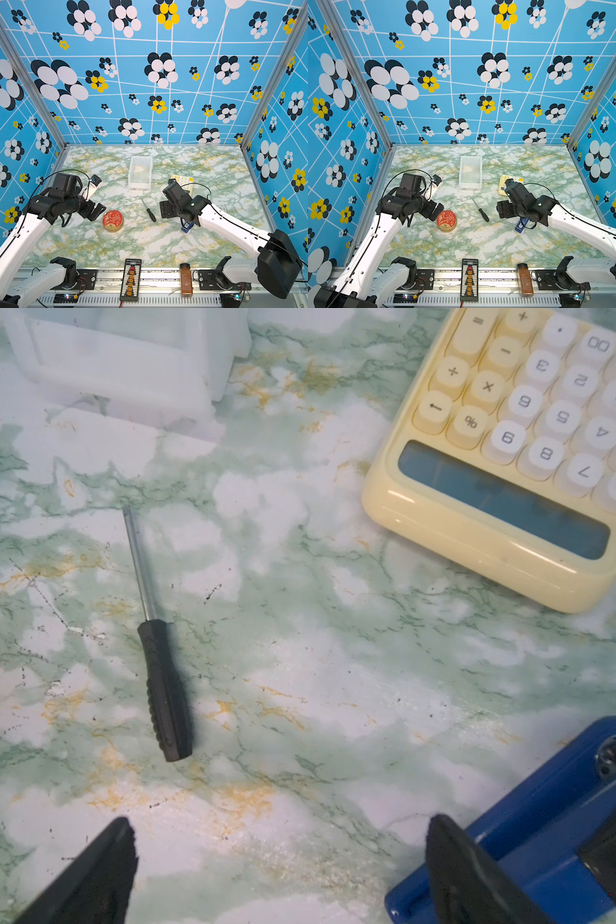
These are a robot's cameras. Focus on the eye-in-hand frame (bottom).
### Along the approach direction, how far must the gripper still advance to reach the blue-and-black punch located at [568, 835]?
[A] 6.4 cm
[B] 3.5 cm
B

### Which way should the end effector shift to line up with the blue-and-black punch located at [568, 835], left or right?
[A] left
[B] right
B

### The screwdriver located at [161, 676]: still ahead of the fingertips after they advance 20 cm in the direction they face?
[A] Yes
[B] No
B

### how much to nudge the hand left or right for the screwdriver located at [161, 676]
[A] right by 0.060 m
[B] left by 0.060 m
B

